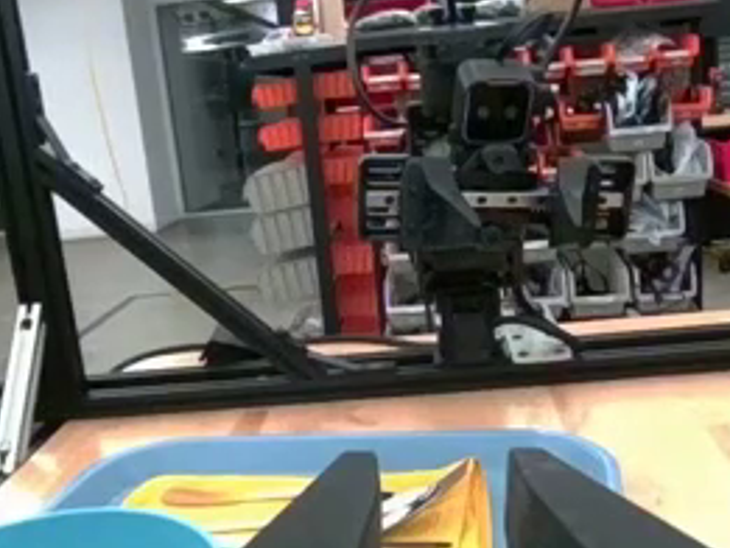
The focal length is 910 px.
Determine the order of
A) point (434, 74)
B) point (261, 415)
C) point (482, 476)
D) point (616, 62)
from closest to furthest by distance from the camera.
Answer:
1. point (482, 476)
2. point (434, 74)
3. point (261, 415)
4. point (616, 62)

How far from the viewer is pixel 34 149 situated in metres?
0.734

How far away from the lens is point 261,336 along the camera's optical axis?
78.1 cm

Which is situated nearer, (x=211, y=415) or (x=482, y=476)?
(x=482, y=476)

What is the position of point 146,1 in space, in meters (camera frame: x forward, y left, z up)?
(5.319, 1.270, 1.577)

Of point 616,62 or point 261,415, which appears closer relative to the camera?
point 261,415

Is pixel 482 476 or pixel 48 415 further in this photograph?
pixel 48 415

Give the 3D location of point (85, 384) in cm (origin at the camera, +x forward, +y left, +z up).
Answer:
(79.9, 25.1, -10.0)

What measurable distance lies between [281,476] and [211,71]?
4988 mm

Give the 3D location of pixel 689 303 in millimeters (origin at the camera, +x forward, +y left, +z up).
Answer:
(2432, -872, -82)

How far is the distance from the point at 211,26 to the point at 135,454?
4.989 meters

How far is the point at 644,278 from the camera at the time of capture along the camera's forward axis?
7.898ft

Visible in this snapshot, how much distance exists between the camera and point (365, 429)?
0.690 metres

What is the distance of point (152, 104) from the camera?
17.570ft

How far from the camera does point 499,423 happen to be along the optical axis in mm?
671

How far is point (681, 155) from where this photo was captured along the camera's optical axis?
2314 millimetres

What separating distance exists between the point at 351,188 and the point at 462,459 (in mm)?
2302

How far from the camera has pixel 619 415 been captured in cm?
66.5

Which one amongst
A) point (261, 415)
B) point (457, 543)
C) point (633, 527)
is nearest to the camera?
point (633, 527)

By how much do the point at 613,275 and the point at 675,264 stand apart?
160mm

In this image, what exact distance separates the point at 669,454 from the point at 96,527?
1.210ft

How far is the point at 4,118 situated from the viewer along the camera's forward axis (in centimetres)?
72.8

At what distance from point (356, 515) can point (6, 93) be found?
0.721 m
